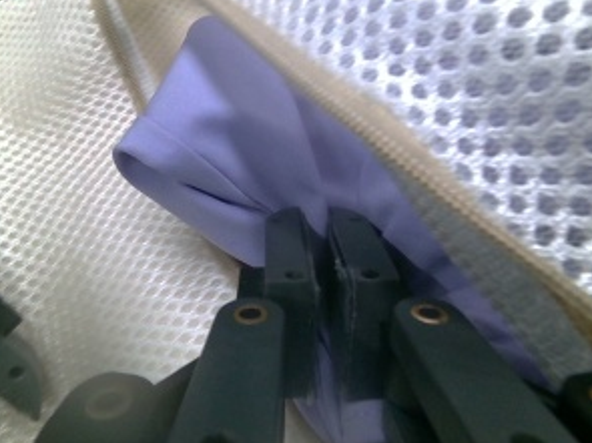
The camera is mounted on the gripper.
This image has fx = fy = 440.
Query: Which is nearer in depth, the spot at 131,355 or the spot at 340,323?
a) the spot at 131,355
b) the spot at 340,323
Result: b
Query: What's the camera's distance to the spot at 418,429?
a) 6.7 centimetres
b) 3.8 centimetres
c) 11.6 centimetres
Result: a
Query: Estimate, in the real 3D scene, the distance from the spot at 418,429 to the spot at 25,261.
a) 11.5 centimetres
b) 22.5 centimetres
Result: a
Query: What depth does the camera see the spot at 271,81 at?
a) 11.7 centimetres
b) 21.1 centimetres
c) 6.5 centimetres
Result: a
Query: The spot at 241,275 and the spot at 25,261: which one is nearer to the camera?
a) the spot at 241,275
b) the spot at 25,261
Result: a
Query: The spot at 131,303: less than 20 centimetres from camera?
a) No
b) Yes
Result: b
